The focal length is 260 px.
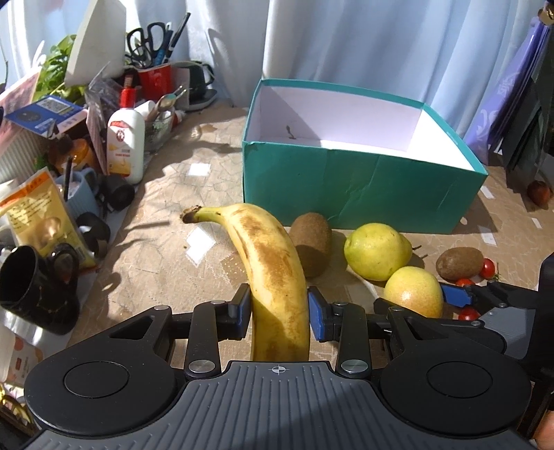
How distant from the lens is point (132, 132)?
1.062 ft

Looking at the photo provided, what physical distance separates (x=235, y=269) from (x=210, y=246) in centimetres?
4.1

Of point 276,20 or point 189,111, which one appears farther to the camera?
point 189,111

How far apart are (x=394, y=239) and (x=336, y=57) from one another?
0.49 metres

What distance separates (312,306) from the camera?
12.1 centimetres

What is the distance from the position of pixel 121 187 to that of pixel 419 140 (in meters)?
0.49

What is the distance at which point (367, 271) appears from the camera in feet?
0.77

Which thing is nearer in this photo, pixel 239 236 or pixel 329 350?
pixel 239 236

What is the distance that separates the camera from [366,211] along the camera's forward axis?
28.2 centimetres

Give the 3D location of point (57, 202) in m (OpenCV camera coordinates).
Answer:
(-0.246, -0.029, 0.210)

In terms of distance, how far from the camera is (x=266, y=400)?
1.93 inches

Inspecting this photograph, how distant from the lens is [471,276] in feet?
0.79

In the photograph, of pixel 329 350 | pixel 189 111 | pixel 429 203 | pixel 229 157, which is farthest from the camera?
pixel 189 111

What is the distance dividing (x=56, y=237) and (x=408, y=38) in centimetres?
77.5

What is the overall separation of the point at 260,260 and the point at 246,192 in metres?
0.14

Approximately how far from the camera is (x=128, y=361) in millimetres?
56

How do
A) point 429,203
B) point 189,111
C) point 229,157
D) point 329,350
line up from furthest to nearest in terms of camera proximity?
point 189,111
point 229,157
point 429,203
point 329,350

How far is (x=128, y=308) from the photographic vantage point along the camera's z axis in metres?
0.22

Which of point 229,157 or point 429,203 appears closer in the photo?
point 429,203

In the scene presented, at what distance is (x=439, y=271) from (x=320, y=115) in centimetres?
30.3

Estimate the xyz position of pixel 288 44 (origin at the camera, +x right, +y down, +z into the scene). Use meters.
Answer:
(0.023, -0.405, 0.465)

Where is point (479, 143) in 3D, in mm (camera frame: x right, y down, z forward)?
(454, -192, 427)

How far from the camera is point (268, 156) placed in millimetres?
231
